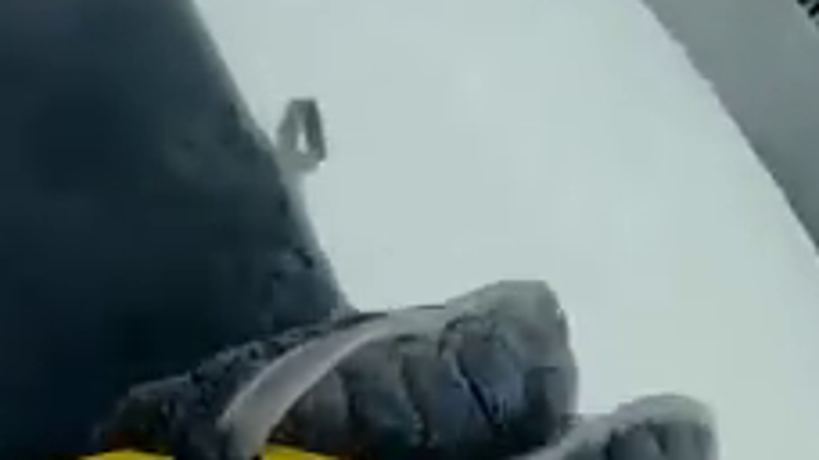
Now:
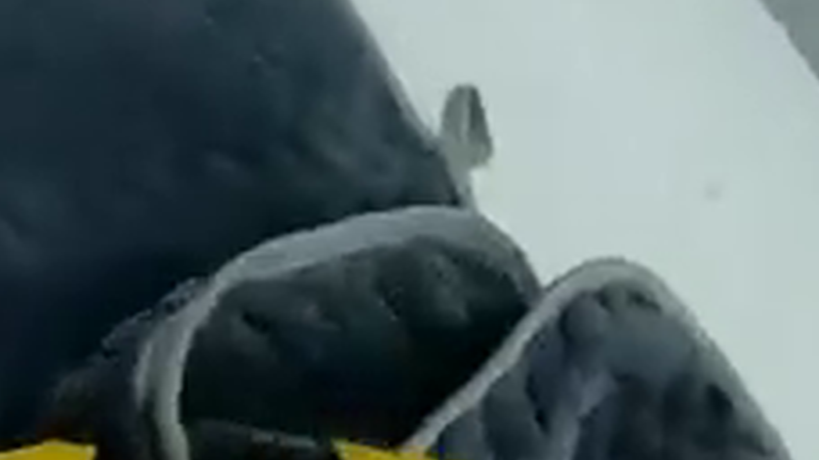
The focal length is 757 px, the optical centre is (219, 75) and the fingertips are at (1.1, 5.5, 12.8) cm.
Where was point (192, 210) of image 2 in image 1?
[57, 221]
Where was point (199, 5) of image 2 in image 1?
[73, 29]
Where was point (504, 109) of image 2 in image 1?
[346, 120]
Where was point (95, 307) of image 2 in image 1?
out of view
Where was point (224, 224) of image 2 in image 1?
[84, 233]
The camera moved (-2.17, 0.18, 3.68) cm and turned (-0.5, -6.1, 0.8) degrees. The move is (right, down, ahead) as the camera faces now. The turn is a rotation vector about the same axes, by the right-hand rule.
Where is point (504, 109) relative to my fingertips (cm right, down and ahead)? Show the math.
Same point in image 1: (346, 120)
Lens distortion: too large to triangulate
Depth ≈ 30.0 cm
Right of the camera ≈ 11.9 cm
Down from the camera ≈ 1.4 cm
Offset = (right, down, depth) − fingertips = (11.9, 1.4, 30.0) − (1.1, 5.5, 12.8) = (10.8, -4.1, 17.2) cm
Between the fingers? no
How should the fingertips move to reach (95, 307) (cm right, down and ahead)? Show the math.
Same point in image 1: out of view, so can't triangulate
Depth ≈ 15.8 cm
Right of the camera ≈ -2.7 cm
Down from the camera ≈ 5.0 cm
Offset = (right, down, depth) − fingertips = (-2.7, 5.0, 15.8) − (1.1, 5.5, 12.8) = (-3.8, -0.5, 3.0) cm
Between the fingers? no
